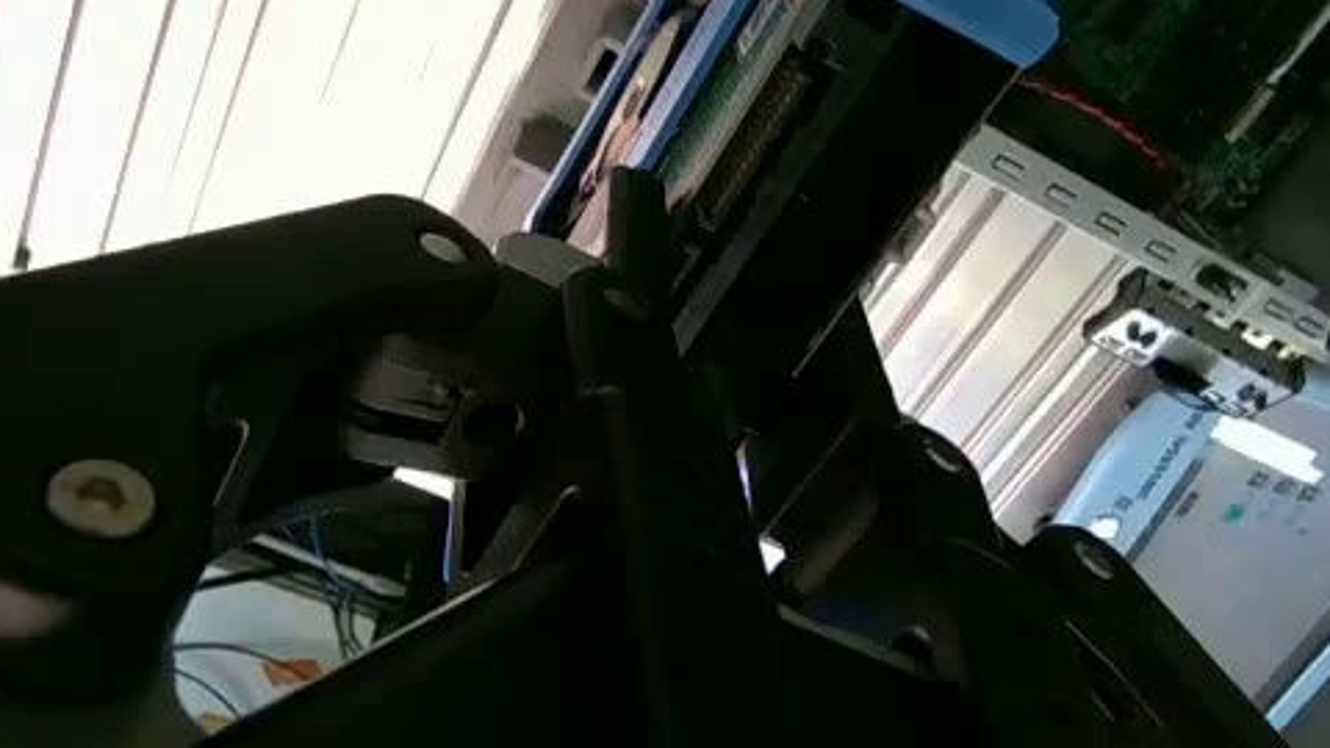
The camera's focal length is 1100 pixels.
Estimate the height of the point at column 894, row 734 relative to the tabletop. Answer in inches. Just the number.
18.3
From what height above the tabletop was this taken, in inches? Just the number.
20.7
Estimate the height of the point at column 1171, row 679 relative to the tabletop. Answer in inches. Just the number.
17.7
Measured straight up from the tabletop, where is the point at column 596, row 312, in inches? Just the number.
16.7
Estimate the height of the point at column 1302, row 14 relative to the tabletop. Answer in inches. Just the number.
2.6
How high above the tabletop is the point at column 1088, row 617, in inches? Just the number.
17.3
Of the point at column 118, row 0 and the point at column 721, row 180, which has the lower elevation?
point at column 118, row 0
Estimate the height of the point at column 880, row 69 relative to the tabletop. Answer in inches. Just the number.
15.8
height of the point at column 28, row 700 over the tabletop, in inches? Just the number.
18.8
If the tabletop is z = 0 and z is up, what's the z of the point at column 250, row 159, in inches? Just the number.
0.0
